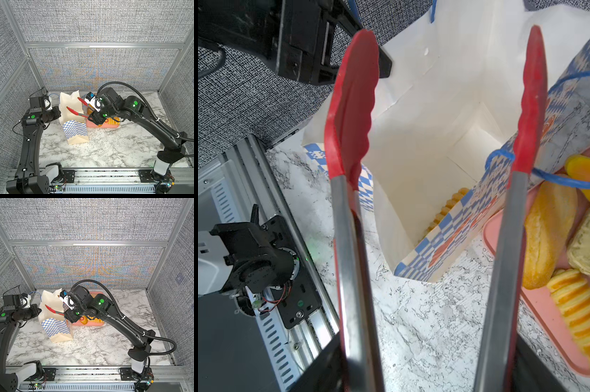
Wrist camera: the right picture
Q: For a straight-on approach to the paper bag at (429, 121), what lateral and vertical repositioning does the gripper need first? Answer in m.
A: right: 0.007, up: 0.032
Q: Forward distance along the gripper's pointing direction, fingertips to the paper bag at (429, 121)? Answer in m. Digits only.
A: 0.298
